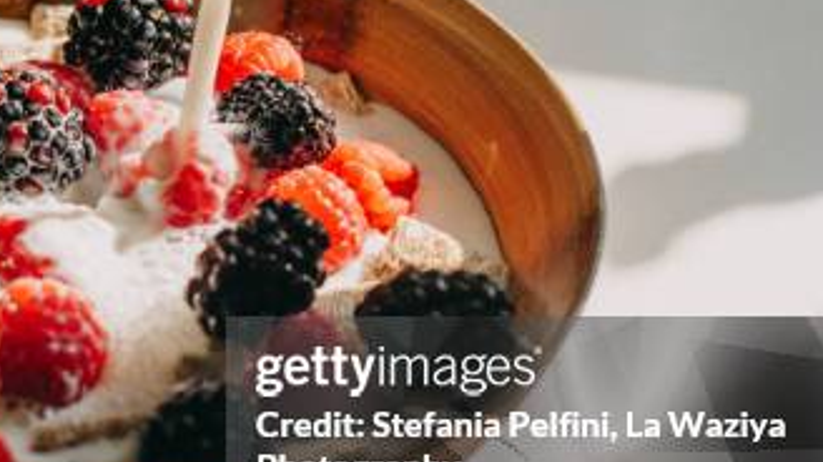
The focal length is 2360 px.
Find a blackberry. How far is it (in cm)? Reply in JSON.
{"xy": [440, 320], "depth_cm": 35.1}
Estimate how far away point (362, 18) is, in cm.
42.7
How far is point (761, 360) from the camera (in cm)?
41.2
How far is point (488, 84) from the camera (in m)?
0.401
